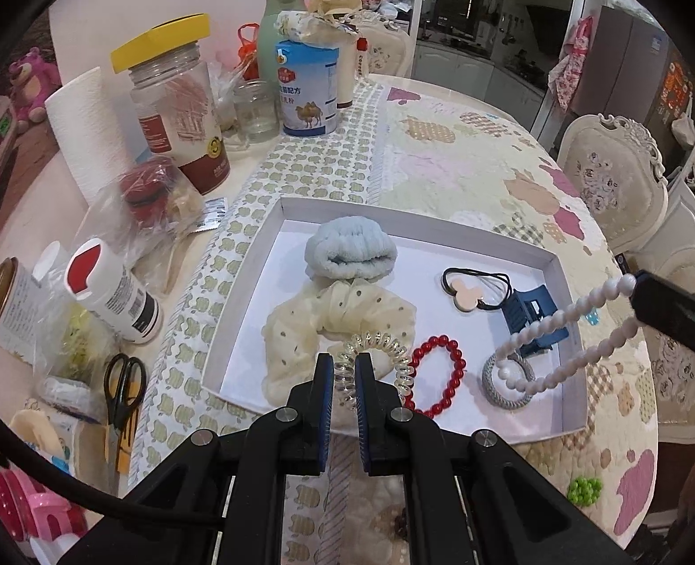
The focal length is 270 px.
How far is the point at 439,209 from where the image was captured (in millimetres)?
331

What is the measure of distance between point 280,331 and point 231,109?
409 millimetres

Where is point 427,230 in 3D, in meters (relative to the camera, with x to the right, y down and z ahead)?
(0.086, -0.057, 0.285)

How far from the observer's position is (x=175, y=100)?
0.218m

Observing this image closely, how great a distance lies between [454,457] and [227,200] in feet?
1.206

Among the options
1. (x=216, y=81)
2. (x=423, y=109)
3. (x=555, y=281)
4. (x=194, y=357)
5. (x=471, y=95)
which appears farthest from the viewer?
(x=471, y=95)

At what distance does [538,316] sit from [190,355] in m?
0.335

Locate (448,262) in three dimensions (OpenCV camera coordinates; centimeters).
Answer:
(10.9, -2.2, 28.1)

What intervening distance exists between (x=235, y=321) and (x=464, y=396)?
0.681ft

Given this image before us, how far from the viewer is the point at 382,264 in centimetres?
25.2

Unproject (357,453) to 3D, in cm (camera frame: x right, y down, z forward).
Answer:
(0.8, 13.1, 18.1)

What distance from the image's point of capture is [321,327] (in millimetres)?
210

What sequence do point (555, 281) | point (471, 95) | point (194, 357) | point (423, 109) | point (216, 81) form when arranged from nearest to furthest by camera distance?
point (194, 357)
point (555, 281)
point (216, 81)
point (423, 109)
point (471, 95)

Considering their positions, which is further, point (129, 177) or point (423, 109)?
point (423, 109)

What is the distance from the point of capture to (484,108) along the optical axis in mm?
621

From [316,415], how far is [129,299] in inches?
8.11

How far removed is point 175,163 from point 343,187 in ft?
0.715

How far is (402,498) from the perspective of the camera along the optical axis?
0.526 feet

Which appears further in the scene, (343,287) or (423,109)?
(423,109)

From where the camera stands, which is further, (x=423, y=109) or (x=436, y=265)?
(x=423, y=109)

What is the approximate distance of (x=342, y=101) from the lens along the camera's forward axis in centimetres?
49.1

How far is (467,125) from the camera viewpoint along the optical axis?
508 millimetres

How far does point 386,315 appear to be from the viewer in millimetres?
217
